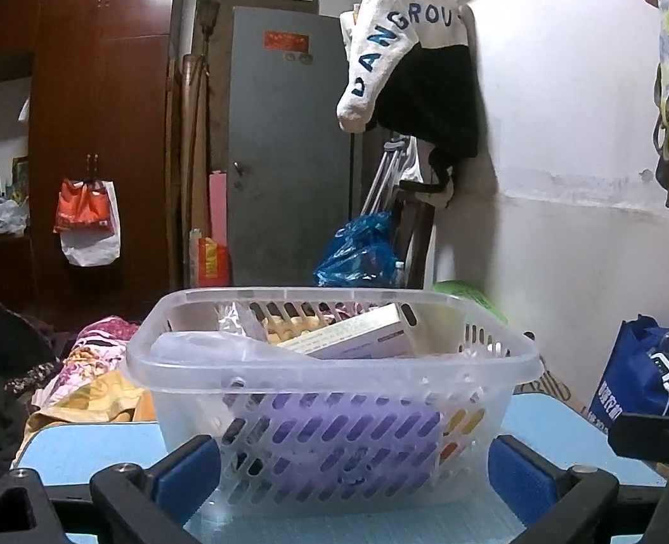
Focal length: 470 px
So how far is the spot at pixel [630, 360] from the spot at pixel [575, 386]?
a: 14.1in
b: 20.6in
a
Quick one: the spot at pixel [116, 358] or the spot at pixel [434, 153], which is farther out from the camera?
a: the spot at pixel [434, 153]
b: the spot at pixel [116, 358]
a
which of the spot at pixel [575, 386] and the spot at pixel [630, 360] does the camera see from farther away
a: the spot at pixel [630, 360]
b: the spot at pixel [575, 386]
b
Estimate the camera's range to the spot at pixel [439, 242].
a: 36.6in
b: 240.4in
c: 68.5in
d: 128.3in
c
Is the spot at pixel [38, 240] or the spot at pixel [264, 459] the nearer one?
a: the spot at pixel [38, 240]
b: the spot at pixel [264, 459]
b
